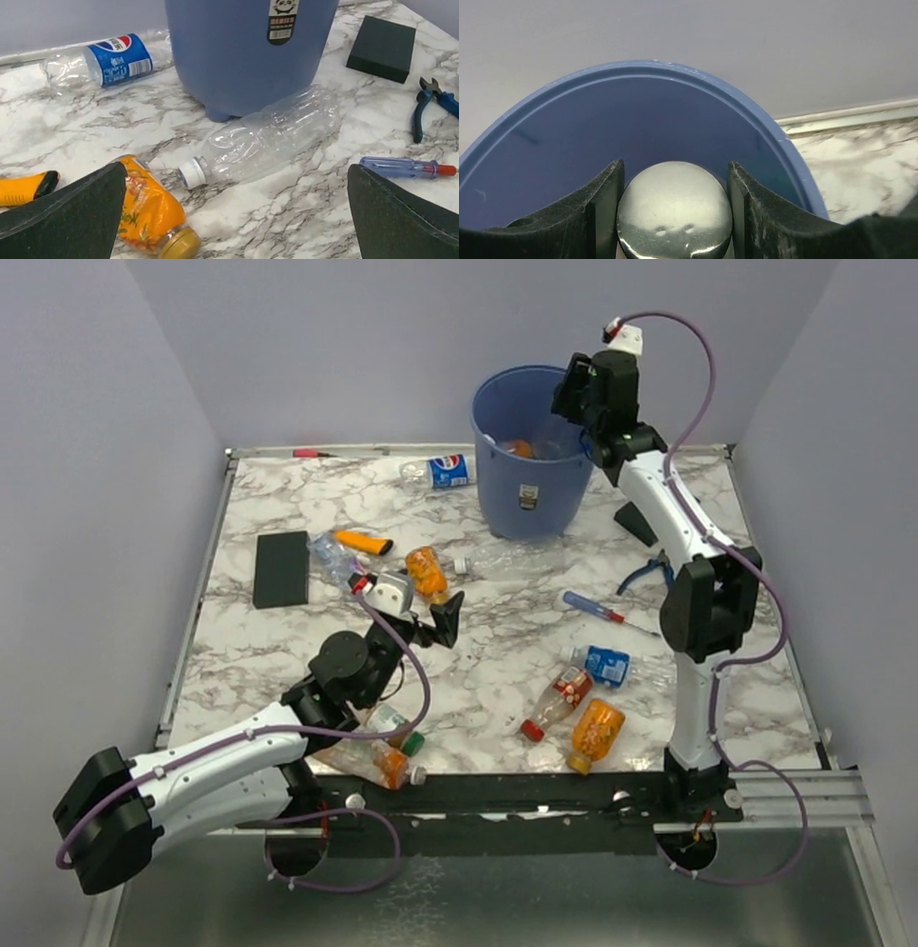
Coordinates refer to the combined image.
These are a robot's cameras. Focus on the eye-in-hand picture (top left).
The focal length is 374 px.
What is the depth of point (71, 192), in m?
0.110
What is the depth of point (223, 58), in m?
0.400
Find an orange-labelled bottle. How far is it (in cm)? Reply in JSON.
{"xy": [147, 217], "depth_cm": 34.8}
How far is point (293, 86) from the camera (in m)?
0.454
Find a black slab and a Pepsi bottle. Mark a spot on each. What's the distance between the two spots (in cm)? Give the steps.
Black slab: pixel (382, 48), depth ≈ 64.1 cm
Pepsi bottle: pixel (108, 63), depth ≈ 51.6 cm
Offset in the image plane ≈ 42.6 cm
Depth offset = 64.1 - 51.6 = 12.5 cm
Distance = √(offset in the image plane² + depth offset²) = √(42.6² + 12.5²) = 44.4 cm
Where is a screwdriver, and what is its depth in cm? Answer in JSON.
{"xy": [426, 169], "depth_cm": 46.0}
